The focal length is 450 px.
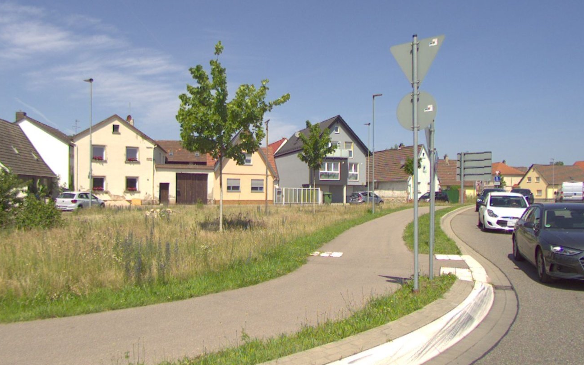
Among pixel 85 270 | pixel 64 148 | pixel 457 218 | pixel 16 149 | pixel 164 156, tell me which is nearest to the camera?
pixel 85 270

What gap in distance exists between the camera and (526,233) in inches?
433

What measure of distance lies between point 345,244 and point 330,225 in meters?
6.19

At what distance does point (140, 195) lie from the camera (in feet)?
133

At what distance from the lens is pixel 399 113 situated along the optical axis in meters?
7.36

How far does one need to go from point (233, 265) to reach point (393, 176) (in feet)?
185

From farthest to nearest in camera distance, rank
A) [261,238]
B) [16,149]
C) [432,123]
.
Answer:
1. [16,149]
2. [261,238]
3. [432,123]

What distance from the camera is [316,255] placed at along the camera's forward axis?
1227cm

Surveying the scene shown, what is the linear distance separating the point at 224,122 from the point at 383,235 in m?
7.67

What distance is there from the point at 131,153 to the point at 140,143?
190 inches

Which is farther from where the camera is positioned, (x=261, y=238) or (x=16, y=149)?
(x=16, y=149)

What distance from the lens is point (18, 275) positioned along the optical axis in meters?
6.19

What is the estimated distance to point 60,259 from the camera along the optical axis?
7.16m

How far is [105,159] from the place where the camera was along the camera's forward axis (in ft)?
128

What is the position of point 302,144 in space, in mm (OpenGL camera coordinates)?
(596, 2249, -27656)

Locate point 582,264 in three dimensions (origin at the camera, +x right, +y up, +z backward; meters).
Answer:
(4.92, -1.36, -8.33)

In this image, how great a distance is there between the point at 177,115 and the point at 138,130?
27.5 m

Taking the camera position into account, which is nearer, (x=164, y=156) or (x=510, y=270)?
(x=510, y=270)

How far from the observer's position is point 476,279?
9.01 meters

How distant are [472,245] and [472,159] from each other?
4062 centimetres

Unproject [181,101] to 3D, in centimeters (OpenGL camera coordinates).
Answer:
(-366, 260, -1459)

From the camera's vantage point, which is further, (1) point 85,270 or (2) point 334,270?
(2) point 334,270

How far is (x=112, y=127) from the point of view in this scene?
39.4 meters
